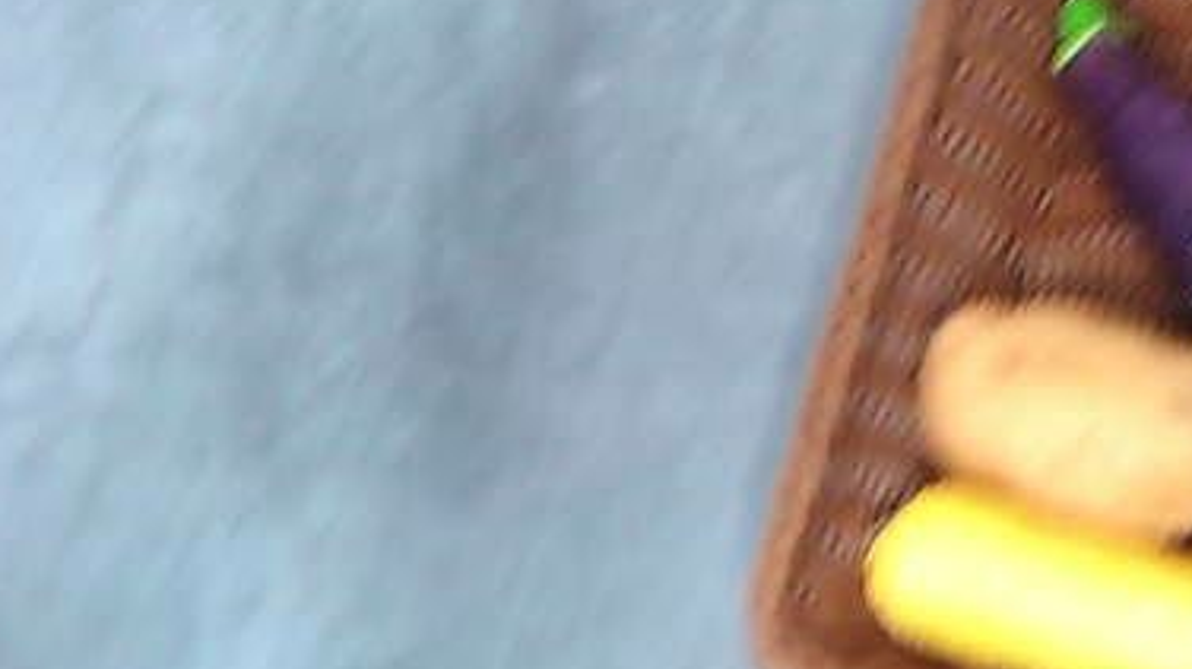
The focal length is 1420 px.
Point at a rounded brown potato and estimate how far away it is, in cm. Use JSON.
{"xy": [1123, 426], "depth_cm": 36.9}
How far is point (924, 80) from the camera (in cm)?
41.0
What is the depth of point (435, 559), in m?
0.528
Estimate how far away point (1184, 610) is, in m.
0.370
